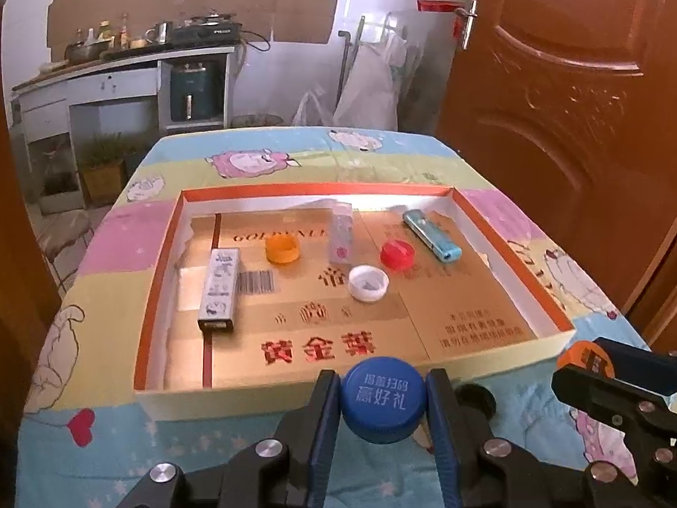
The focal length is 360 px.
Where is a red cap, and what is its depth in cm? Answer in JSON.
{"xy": [397, 254], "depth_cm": 30.4}
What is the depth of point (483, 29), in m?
0.790
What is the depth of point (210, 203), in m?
0.317
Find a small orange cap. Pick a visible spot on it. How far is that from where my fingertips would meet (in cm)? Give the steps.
Where the fingertips would meet: pixel (384, 381), depth ≈ 13.1 cm
Small orange cap: pixel (282, 249), depth ≈ 28.3 cm
Ahead = object depth - fingertip depth = 28.3 - 13.1 = 15.2 cm
Right of the fingertips ≈ -8.3 cm
Down from the fingertips ≈ -6.6 cm
Distance = √(ahead² + right² + down²) = √(15.2² + (-8.3)² + (-6.6)²) = 18.5 cm
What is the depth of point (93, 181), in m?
1.286
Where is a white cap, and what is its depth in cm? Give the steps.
Pixel: (368, 283)
Opposite edges: (347, 280), (387, 287)
Size in pixels = √((387 - 347)² + (287 - 280)²) = 41 px
True size ≈ 3.2 cm
Distance = focal length · true size / size in pixels = 360 · 3.2 / 41 = 28.1 cm
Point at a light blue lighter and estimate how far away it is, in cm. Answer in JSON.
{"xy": [432, 234], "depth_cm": 34.3}
